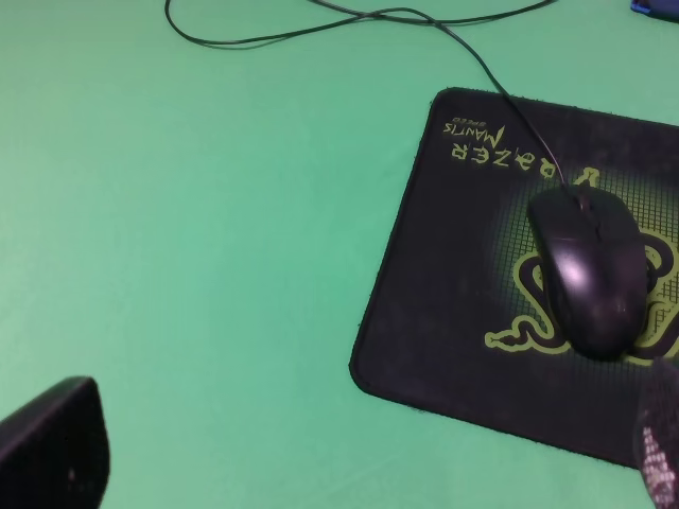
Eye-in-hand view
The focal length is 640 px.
Can you estimate how long the black mouse is? Answer in a sentence.

The overall length of the black mouse works out to 10.9 cm.

